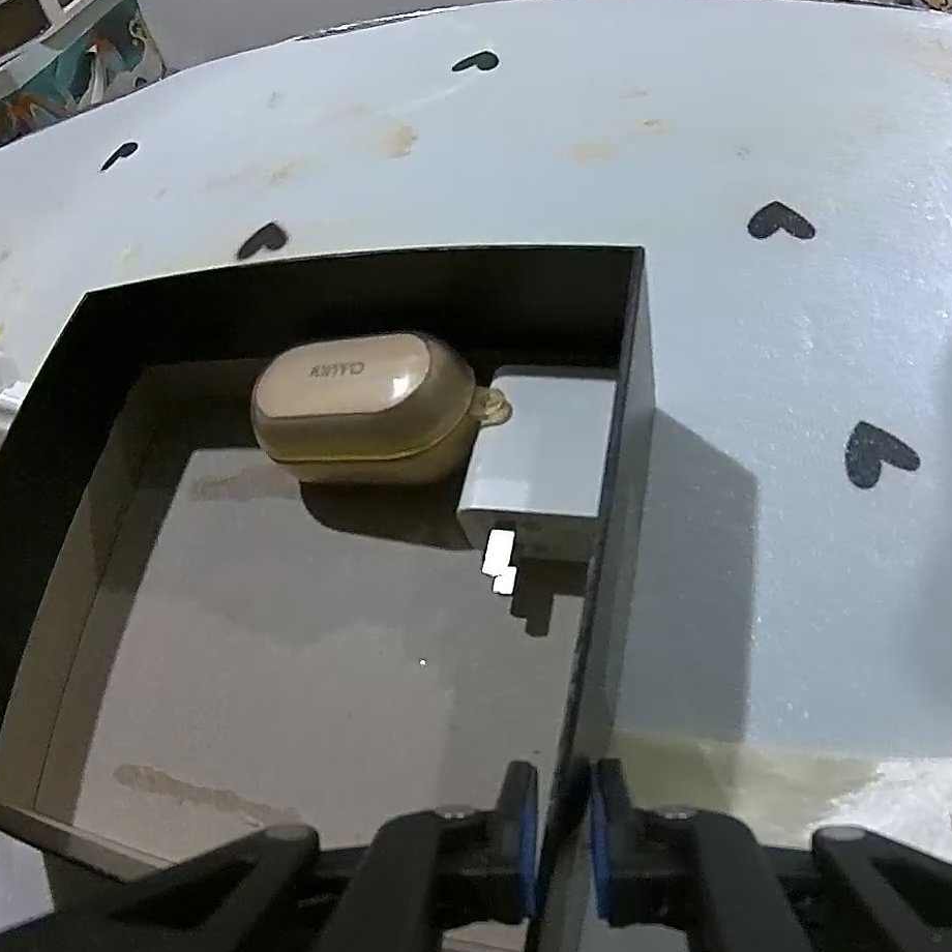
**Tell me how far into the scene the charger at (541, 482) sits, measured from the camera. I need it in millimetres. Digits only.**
201

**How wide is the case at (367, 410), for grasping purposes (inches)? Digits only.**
1.7

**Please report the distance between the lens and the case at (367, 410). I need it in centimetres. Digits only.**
20.1

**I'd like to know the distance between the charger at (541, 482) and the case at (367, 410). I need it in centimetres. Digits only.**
5.2

